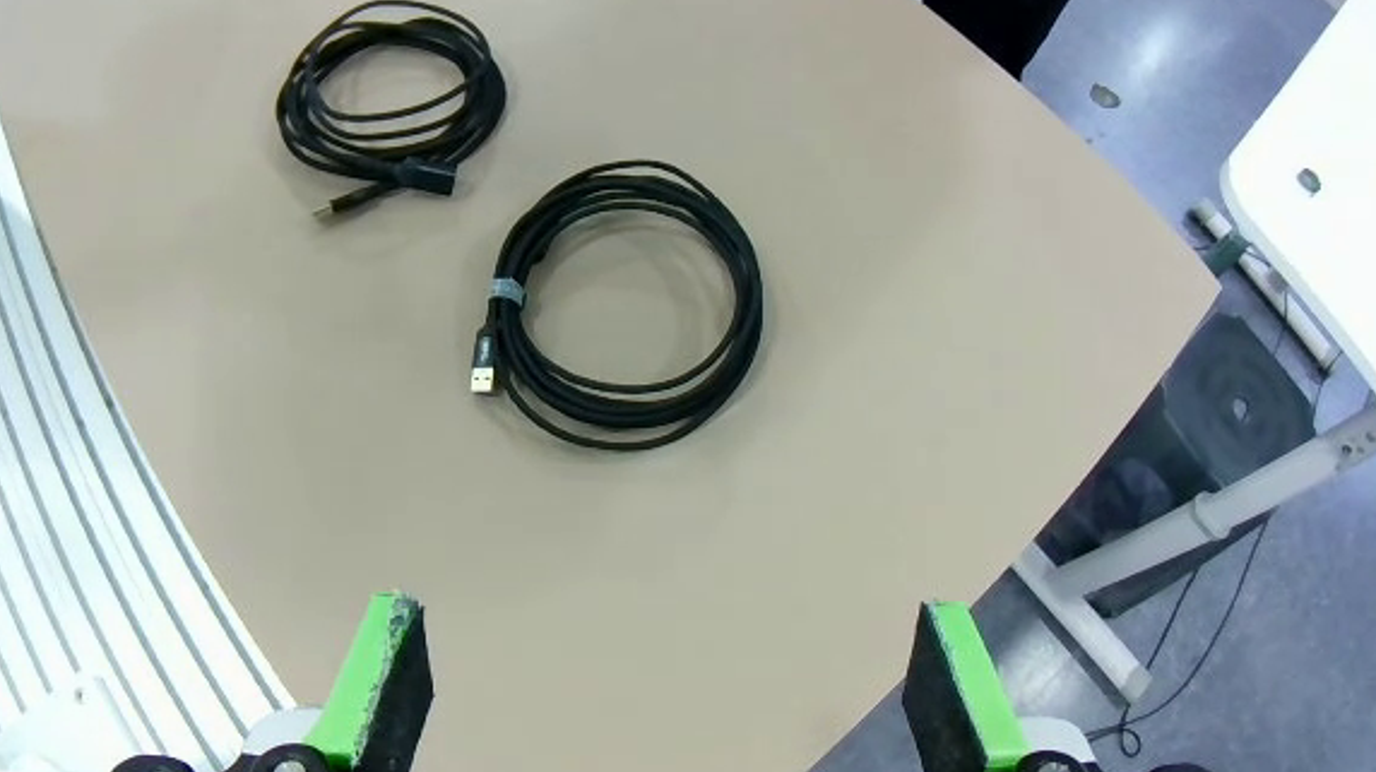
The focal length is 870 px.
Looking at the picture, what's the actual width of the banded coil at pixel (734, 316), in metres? 0.142m
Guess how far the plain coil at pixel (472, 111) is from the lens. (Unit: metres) 0.505m
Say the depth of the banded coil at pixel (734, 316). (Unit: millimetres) 448mm
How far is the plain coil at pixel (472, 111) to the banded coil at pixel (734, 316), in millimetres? 206mm
